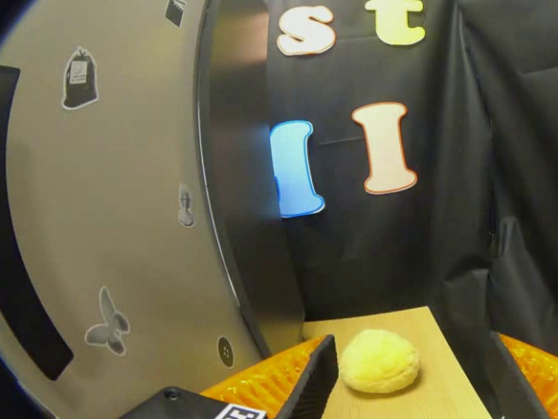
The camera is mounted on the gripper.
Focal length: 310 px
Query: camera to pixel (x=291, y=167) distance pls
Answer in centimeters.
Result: 77.9 cm
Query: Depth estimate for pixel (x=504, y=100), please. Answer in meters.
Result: 0.644 m
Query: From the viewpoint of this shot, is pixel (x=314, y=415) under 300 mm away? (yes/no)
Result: Yes
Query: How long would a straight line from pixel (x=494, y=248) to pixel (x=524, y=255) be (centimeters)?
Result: 9.8 cm
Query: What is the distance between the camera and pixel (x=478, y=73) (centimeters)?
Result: 67.7 cm
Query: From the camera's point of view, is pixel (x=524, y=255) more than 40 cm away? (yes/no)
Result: Yes
